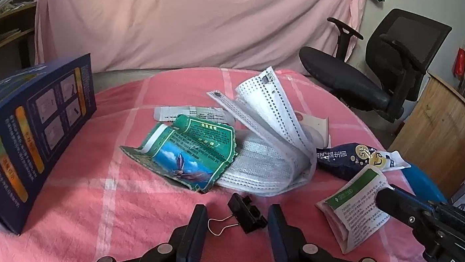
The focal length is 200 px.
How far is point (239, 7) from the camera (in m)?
0.83
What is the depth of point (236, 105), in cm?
13.9
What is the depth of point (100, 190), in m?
0.12
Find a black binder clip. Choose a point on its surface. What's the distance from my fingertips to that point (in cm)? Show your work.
Where the fingertips would meet: at (234, 212), depth ≈ 13.1 cm
Black binder clip: at (248, 215), depth ≈ 12.0 cm
Ahead = object depth − fingertip depth = 12.0 − 13.1 = -1.1 cm
Right of the fingertips ≈ 0.8 cm
Down from the fingertips ≈ 0.0 cm
Straight-line distance = √(ahead² + right² + down²) = √((-1.1)² + 0.8² + 0.0²) = 1.4 cm
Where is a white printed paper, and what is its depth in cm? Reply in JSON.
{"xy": [354, 218], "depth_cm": 13.0}
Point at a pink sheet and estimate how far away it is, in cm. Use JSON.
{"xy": [99, 204], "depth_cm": 11.1}
